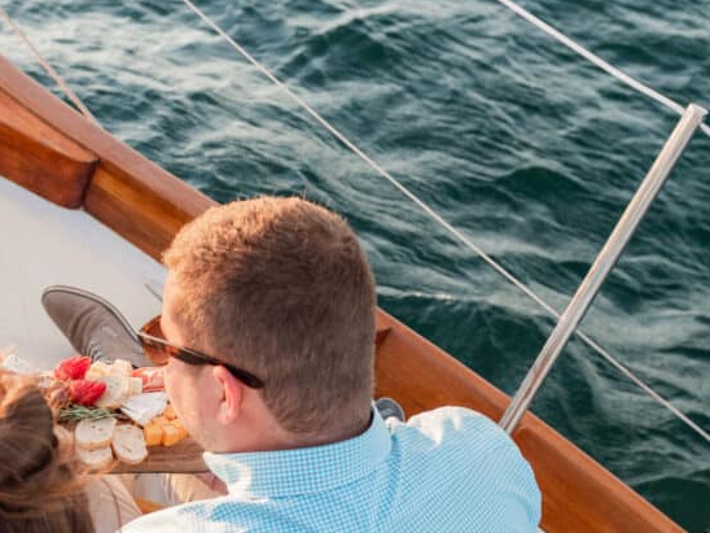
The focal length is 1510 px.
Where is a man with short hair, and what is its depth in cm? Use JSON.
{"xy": [302, 518], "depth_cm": 143.2}
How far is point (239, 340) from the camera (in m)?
1.501
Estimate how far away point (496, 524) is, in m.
1.523
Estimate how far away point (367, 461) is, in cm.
147.5
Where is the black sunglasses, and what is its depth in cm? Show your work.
Location: (191, 358)
Edges: (135, 335), (262, 381)
Size in pixels = √((262 - 135)² + (381 - 335)²) = 135 px
Actual size ≈ 14.5 cm
Depth = focal length × actual size / size in pixels = 1510 × 14.5 / 135 = 162.2 cm
